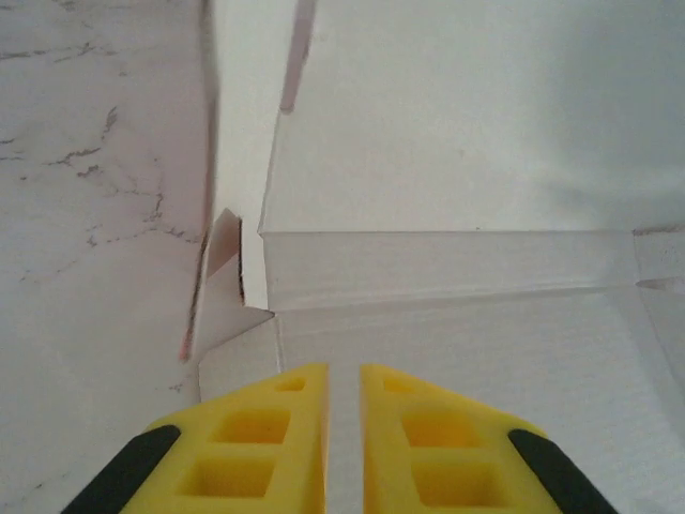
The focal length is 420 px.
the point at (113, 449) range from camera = 11.1 cm
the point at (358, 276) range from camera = 15.7 cm
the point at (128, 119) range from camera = 14.6 cm
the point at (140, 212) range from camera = 13.6 cm
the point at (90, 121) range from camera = 14.1 cm
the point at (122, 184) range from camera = 13.7 cm
